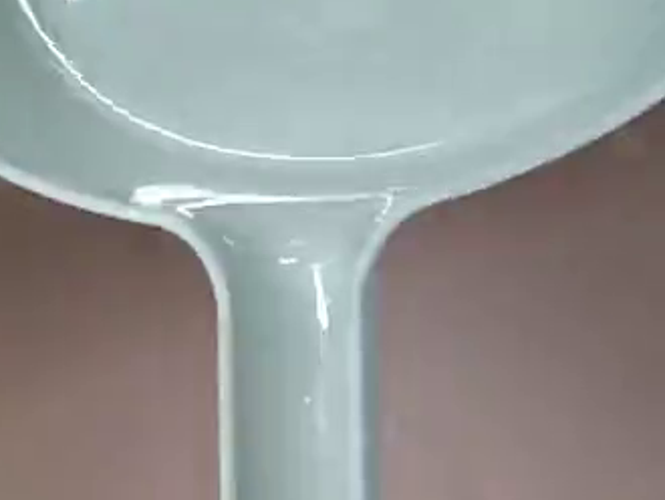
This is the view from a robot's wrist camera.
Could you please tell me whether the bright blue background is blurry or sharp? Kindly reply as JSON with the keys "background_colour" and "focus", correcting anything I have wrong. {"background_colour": "brownish pink, not bright blue", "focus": "blurry"}
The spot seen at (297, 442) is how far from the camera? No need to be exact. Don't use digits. fifteen centimetres
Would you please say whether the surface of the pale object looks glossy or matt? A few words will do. It looks glossy.
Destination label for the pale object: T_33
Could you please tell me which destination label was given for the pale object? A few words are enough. T_33
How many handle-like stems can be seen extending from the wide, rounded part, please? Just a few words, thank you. Just one.
